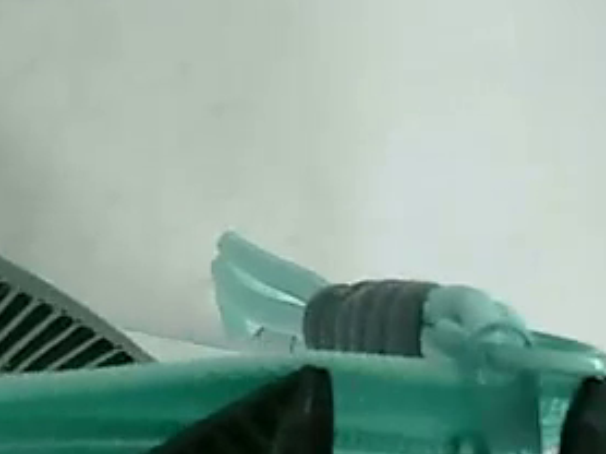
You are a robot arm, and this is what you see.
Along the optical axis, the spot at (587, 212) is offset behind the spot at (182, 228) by 6.0cm.
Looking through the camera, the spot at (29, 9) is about 30.5cm away.
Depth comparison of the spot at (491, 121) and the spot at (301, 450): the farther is the spot at (491, 121).
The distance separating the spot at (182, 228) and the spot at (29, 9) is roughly 8.1cm.
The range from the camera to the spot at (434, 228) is 35.4cm.
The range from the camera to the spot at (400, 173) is 35.0cm.
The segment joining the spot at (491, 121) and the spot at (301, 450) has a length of 26.4cm.
